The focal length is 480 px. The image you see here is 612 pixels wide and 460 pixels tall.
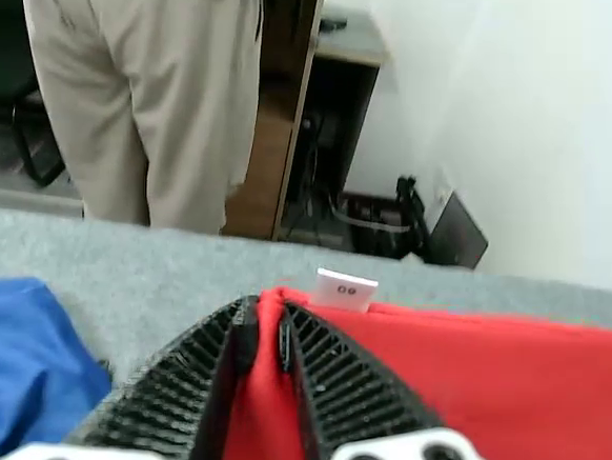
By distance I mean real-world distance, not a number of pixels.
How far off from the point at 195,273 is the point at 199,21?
1.134 ft

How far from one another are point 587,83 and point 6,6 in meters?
1.733

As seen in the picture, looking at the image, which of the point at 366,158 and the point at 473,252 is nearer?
the point at 473,252

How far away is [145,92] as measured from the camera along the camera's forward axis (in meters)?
0.717

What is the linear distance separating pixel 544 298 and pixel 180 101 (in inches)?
22.88

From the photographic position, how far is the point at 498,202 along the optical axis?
39.63 inches

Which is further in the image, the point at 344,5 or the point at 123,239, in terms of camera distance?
the point at 344,5

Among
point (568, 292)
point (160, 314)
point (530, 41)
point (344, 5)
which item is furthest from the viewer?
point (344, 5)

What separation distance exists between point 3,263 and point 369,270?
1.487 feet

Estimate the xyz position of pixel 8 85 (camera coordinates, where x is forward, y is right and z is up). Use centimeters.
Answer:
(132.1, -84.2, 40.8)

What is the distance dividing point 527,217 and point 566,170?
12.1cm

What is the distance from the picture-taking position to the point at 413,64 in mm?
1198

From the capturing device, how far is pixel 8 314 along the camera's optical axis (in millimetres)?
407

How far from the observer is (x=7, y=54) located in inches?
58.34

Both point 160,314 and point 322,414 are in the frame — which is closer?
point 322,414

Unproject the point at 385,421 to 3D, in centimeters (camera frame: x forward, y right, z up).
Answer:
(8.7, 1.4, -3.4)

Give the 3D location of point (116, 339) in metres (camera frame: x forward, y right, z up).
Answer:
(0.500, -0.201, -0.116)

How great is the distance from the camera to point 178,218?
846 mm

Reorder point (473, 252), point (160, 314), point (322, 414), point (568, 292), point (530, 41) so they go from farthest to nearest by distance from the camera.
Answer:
point (473, 252)
point (530, 41)
point (568, 292)
point (160, 314)
point (322, 414)

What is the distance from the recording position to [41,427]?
1.178 feet

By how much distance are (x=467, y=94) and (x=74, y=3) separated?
802 millimetres

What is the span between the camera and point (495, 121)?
3.290 ft

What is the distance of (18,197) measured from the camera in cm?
154.8
